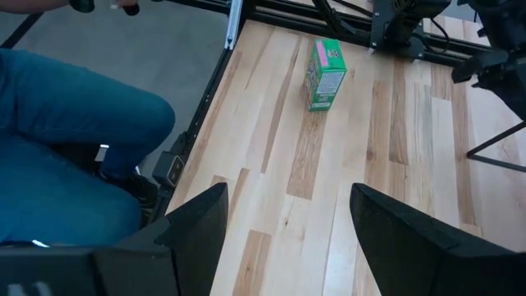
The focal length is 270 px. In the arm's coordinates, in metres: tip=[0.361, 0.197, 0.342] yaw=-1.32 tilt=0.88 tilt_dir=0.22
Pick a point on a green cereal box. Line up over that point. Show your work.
Green cereal box: at (327, 69)
Spot straight below the gripper: (265, 273)
Error right in the picture: about 0.098 m
Error up in the picture: about 0.297 m
Picture right, in the arm's axes = (cos(yaw), sin(yaw)) = (cos(-1.32), sin(-1.32)) = (0.248, -0.969)
Picture up, in the arm's axes = (-sin(yaw), cos(yaw)) = (0.969, 0.248)
Move = error right * picture right + error up * picture up = 0.098 * (0.248, -0.969) + 0.297 * (0.969, 0.248) = (0.312, -0.021) m
New position = tip + move = (0.361, 0.197) + (0.312, -0.021) = (0.673, 0.176) m
Distance to move = sqrt(0.312^2 + (-0.021)^2) = 0.313 m
Already lined up (within 0.02 m)? 0.313 >= 0.02, so no
